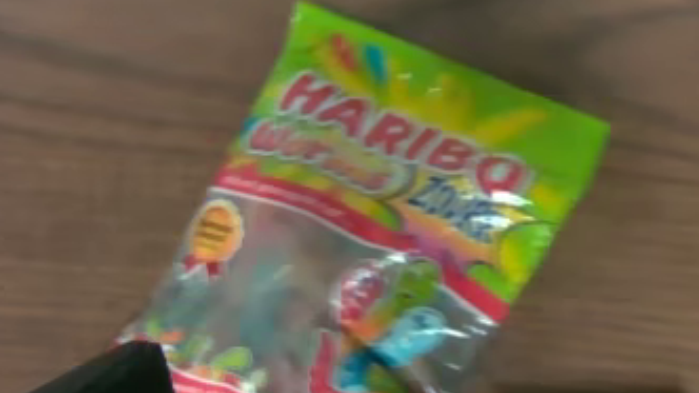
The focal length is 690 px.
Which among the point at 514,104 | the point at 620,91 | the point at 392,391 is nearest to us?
the point at 392,391

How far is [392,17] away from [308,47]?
0.044m

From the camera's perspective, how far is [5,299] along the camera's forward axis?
29.6 centimetres

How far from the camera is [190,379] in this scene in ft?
0.829

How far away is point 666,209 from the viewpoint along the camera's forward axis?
0.932ft

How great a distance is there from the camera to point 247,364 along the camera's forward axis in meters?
0.251

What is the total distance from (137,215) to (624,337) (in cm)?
20.5

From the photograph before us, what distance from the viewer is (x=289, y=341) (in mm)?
254

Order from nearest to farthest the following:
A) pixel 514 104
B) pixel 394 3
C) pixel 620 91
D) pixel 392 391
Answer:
pixel 392 391 < pixel 514 104 < pixel 620 91 < pixel 394 3

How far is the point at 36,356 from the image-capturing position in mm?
289

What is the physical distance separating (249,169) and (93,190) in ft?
0.227

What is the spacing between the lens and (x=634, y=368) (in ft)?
0.879

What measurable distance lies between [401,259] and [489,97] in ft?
0.246

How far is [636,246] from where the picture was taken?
0.922 feet

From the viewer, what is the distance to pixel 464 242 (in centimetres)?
26.0

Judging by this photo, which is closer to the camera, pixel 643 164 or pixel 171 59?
pixel 643 164

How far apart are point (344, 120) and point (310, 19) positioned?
5.5 centimetres

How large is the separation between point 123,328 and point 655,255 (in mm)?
218

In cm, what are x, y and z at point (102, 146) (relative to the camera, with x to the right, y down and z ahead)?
(-10.1, -2.2, 31.1)

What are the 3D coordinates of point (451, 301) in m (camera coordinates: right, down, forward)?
(0.039, 0.039, 0.257)

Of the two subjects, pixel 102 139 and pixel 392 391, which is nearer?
pixel 392 391

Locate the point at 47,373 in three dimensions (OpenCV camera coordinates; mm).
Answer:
(-110, 65, 287)
